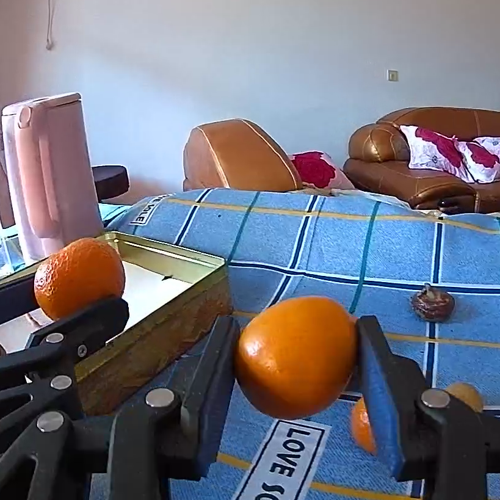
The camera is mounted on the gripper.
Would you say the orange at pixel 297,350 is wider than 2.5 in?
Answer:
no
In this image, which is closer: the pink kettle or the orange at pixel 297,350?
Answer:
the orange
